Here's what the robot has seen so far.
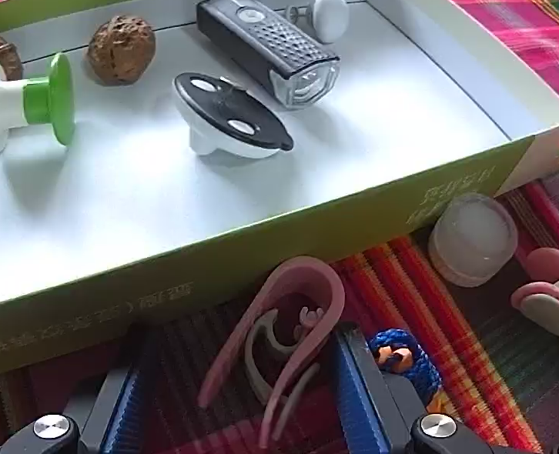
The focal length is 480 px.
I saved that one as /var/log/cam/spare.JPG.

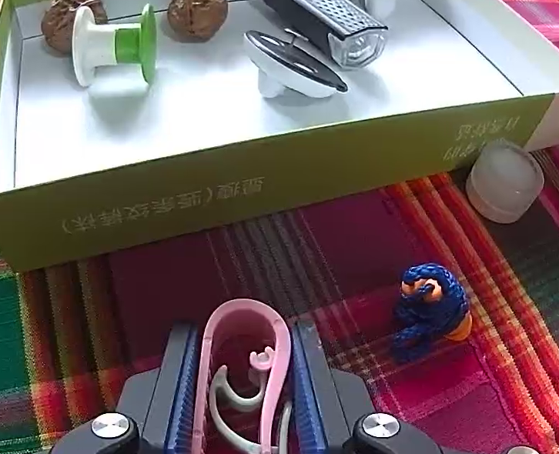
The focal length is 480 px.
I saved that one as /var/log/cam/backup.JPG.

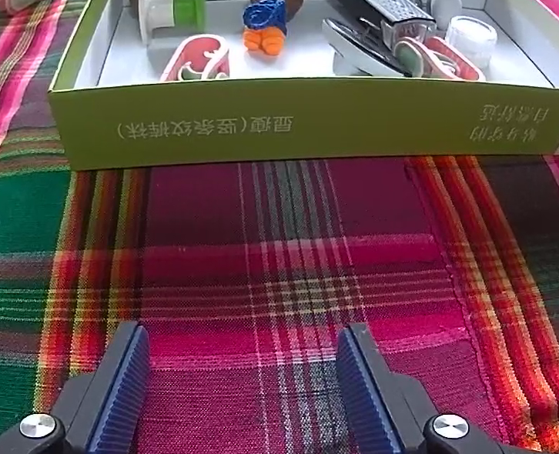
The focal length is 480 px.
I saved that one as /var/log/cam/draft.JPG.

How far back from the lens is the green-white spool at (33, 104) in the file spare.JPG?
14.1 cm

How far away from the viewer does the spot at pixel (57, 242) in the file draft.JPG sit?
14.5 cm

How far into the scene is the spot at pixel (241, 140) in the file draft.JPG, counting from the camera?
16.0 cm

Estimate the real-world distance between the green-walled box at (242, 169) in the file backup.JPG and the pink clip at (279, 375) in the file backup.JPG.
5.6 cm

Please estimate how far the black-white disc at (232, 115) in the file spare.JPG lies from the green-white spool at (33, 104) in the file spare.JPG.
6.8 cm

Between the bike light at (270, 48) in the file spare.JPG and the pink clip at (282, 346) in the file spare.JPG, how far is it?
11.1 cm

